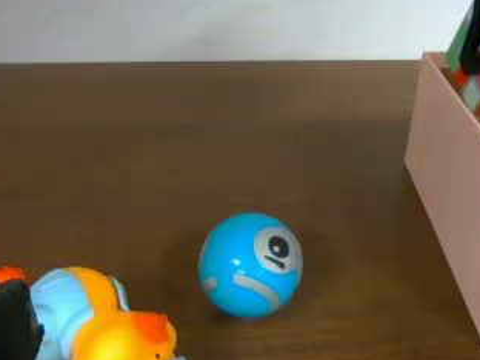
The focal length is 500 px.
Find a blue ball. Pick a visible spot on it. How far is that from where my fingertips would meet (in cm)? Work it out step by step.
Where the fingertips would meet: at (274, 303), depth ≈ 9.5 cm
Blue ball: at (253, 251), depth ≈ 26.2 cm
Forward = object depth − fingertip depth = 26.2 − 9.5 = 16.7 cm
Right of the fingertips ≈ -1.3 cm
Down from the fingertips ≈ 3.1 cm
Straight-line distance = √(forward² + right² + down²) = √(16.7² + (-1.3)² + 3.1²) = 17.0 cm
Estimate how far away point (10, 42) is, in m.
0.593
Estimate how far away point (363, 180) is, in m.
0.411
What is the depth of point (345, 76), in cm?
58.7
